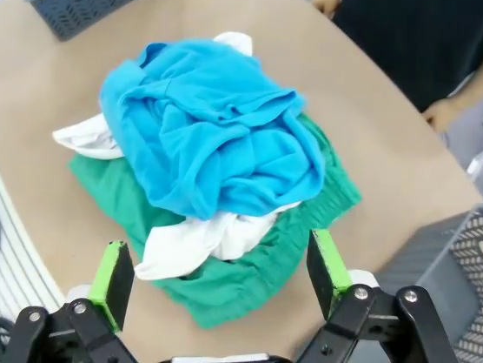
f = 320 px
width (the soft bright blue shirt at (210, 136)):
8 in
